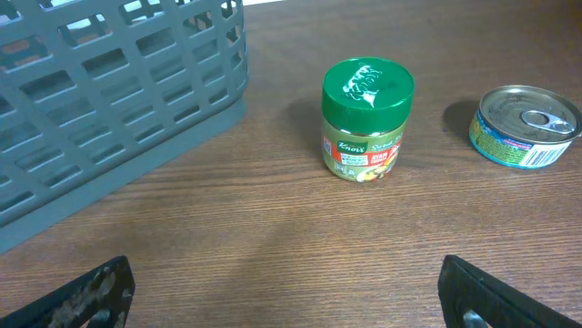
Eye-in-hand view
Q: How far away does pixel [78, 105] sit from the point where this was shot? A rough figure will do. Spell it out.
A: twenty-one centimetres
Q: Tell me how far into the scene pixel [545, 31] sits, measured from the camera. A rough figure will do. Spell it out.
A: thirty-nine centimetres
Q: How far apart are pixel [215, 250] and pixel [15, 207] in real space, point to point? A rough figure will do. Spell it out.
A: sixteen centimetres
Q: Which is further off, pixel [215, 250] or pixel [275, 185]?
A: pixel [275, 185]
